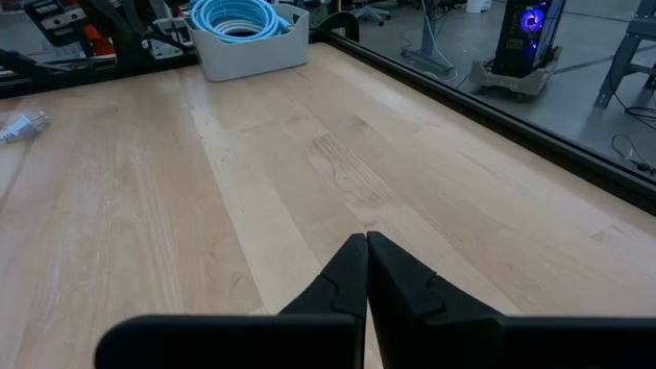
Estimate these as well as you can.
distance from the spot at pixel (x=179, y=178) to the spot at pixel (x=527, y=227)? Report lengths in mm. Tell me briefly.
Around 319 mm, point to point.
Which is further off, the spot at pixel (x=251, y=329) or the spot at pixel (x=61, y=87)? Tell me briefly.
The spot at pixel (x=61, y=87).
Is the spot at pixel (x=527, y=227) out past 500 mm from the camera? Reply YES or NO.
NO.
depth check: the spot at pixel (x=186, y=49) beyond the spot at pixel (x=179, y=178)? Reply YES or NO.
YES.
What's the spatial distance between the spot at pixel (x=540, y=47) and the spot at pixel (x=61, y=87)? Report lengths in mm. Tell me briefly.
Around 2706 mm.
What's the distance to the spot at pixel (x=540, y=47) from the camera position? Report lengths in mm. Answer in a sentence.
It's about 2309 mm away.
